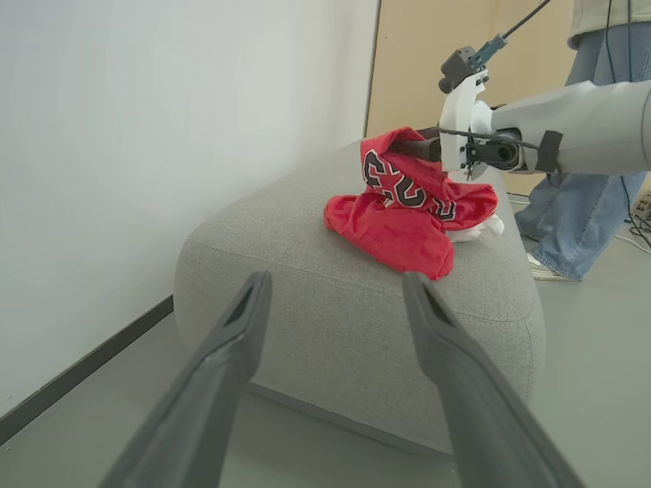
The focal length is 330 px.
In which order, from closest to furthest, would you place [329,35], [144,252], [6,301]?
[6,301]
[144,252]
[329,35]

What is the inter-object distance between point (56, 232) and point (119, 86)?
0.30 metres

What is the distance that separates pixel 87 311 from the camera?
691 millimetres

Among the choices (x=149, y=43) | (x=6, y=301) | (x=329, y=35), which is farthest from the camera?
(x=329, y=35)

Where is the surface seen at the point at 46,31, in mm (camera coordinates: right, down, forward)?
(-435, -332, 518)

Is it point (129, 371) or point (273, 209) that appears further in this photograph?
point (129, 371)

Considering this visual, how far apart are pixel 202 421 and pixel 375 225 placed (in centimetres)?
39.5

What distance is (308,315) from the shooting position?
0.47m

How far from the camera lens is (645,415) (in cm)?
63.4

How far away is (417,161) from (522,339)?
0.27m

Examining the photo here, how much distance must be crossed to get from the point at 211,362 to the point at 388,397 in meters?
0.45

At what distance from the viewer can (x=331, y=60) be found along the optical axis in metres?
1.43

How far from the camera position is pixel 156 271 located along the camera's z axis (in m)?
0.84

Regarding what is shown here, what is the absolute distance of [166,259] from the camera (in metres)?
0.86

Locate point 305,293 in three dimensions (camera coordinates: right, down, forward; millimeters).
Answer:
(-28, 70, 469)

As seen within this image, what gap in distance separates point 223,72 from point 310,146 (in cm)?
61.3

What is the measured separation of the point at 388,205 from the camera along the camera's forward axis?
0.46m

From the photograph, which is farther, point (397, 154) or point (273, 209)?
point (273, 209)

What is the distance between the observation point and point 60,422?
2.008 ft

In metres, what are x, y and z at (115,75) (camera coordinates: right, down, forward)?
(-0.394, -0.317, 0.635)

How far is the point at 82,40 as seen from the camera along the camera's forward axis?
568mm

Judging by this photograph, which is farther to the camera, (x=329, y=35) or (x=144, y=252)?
(x=329, y=35)

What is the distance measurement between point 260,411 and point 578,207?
111.5 cm
